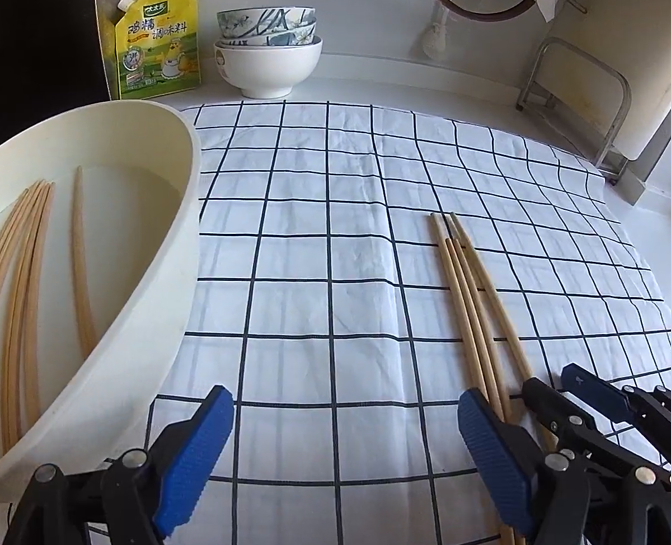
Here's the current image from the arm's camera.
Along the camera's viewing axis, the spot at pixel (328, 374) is 0.169 meters out.
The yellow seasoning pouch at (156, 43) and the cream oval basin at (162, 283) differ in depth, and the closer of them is the cream oval basin.
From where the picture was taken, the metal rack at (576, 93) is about 0.375 meters away.
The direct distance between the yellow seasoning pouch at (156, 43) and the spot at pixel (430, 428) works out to 0.542 meters.
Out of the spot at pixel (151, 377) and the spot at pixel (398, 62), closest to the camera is the spot at pixel (151, 377).
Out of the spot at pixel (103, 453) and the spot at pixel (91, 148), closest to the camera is the spot at pixel (103, 453).
